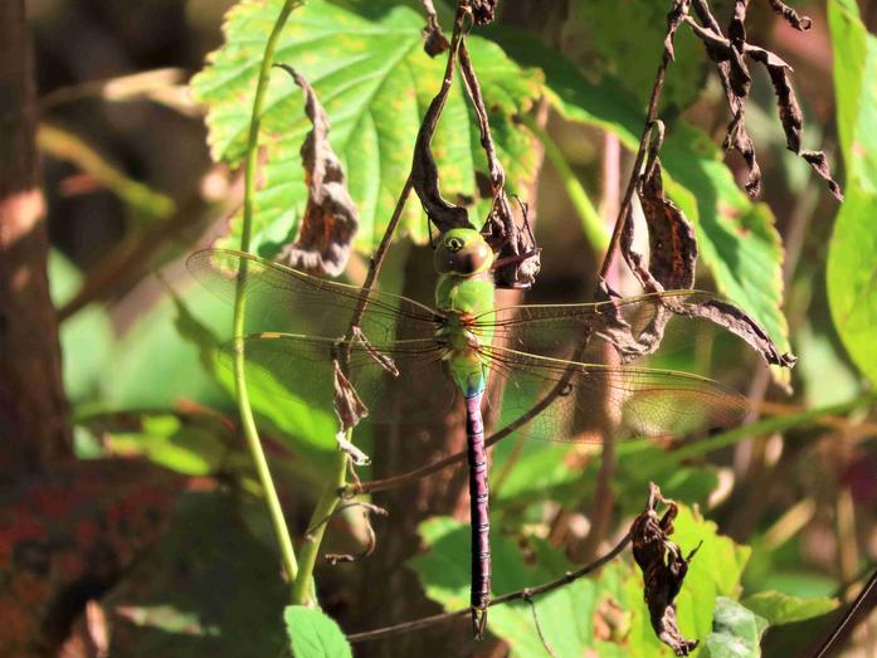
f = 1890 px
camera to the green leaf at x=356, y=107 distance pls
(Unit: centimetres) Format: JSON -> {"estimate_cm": 39.1}
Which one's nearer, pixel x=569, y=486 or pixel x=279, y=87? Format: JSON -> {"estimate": "pixel x=279, y=87"}
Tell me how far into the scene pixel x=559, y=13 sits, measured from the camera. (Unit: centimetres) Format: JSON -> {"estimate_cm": 44.0}
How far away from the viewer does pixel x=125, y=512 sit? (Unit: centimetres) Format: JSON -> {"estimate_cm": 43.6}
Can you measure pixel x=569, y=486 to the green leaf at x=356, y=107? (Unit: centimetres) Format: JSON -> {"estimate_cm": 12.3}
